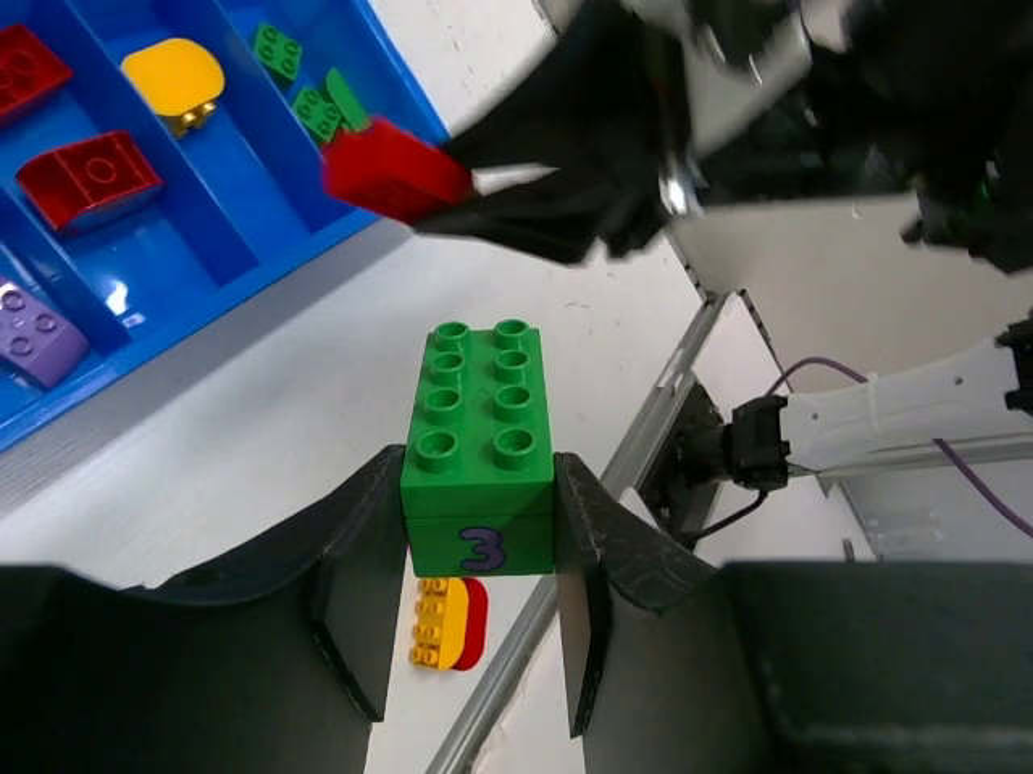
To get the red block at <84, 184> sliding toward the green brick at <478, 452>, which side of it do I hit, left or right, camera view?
left

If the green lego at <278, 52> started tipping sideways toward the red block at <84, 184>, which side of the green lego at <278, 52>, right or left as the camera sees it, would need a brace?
left

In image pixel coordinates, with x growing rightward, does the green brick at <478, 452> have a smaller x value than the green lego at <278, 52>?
no

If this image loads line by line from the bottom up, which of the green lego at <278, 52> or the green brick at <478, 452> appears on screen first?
the green brick

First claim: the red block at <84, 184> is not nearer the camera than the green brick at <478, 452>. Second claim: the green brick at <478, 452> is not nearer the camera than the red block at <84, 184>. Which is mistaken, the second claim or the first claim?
the second claim

